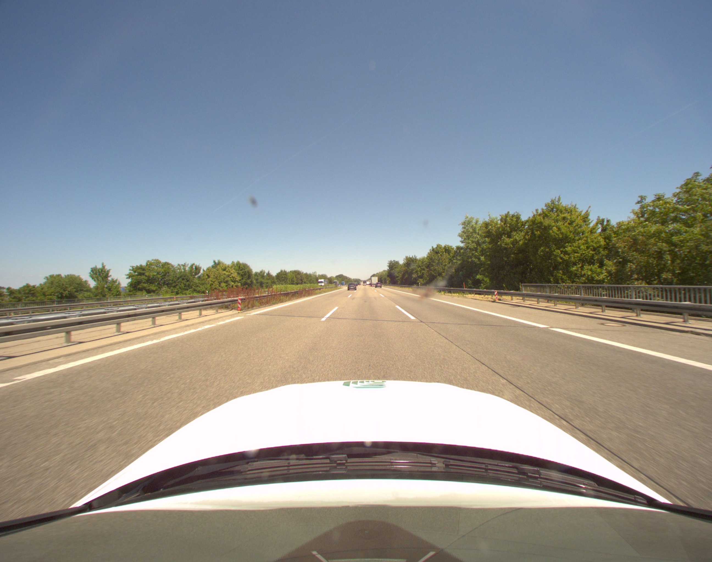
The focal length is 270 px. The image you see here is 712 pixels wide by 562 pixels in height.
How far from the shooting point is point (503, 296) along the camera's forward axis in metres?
18.8

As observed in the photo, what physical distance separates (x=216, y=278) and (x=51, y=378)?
6045 cm

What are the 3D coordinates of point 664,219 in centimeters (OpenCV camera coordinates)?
(1460, -287, 1282)

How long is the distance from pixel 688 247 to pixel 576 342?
9.98m

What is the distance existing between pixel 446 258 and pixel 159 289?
52419 mm

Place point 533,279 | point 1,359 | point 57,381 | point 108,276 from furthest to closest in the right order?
point 108,276 → point 533,279 → point 1,359 → point 57,381

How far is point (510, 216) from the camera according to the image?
23825 mm

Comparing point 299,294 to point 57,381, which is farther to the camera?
point 299,294

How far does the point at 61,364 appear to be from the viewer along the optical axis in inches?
204

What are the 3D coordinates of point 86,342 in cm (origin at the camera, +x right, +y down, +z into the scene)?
(-701, 158, 681)

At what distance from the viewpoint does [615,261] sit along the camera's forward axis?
52.8 feet

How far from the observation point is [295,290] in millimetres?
27705

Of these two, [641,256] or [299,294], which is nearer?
[641,256]

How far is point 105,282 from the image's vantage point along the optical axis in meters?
34.0

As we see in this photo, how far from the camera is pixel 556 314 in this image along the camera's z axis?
1105cm

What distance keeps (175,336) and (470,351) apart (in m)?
7.83

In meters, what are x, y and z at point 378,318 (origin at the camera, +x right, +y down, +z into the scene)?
(0.73, 1.56, 10.82)

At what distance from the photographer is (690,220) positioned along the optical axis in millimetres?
12013

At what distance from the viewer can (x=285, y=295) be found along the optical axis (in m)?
23.5

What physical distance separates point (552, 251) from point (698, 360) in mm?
16028

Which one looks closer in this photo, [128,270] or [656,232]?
[656,232]

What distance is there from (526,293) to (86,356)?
18388mm

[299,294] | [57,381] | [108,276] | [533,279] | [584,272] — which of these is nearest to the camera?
[57,381]
